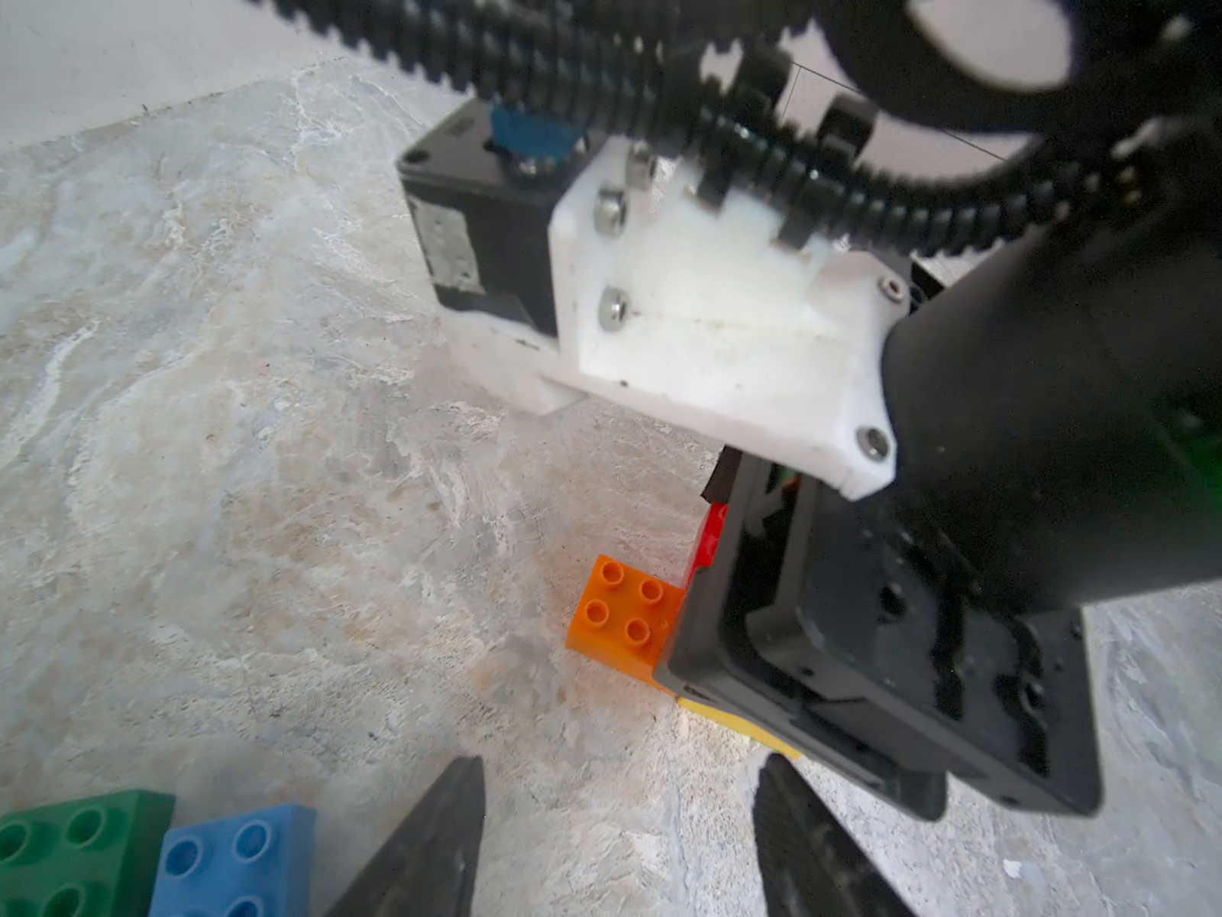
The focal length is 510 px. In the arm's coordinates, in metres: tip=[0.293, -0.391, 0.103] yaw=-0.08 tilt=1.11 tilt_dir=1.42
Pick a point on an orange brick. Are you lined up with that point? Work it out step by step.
Orange brick: at (628, 606)
Where the gripper would land if it went straight down: (581, 819)
Gap right in the image ≈ 0.013 m
Gap up in the image ≈ 0.062 m
Image right, in the arm's axes = (cos(yaw), sin(yaw)) = (cos(-0.08), sin(-0.08)) = (0.997, -0.080)
Image up, in the arm's axes = (-sin(yaw), cos(yaw)) = (0.080, 0.997)
Move = gap right × image right + gap up × image up = 0.013 × (0.997, -0.080) + 0.062 × (0.080, 0.997) = (0.018, 0.061) m
Target = tip + move = (0.293, -0.391) + (0.018, 0.061) = (0.311, -0.330) m
Length of the move = √(0.018² + 0.061²) = 0.064 m
Lined up (within 0.02 m)? 0.064 ≥ 0.02, so no
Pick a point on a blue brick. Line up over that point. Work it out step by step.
Blue brick: at (237, 864)
Where the gripper would land if it went straight down: (581, 819)
Gap right in the image ≈ -0.095 m
Gap up in the image ≈ -0.013 m
Image right, in the arm's axes = (cos(yaw), sin(yaw)) = (cos(-0.08), sin(-0.08)) = (0.997, -0.080)
Image up, in the arm's axes = (-sin(yaw), cos(yaw)) = (0.080, 0.997)
Move = gap right × image right + gap up × image up = -0.095 × (0.997, -0.080) + (-0.013) × (0.080, 0.997) = (-0.096, -0.005) m
Target = tip + move = (0.293, -0.391) + (-0.096, -0.005) = (0.197, -0.396) m
Length of the move = √((-0.096)² + (-0.005)²) = 0.096 m
Lined up already (within 0.02 m)? 0.096 ≥ 0.02, so no
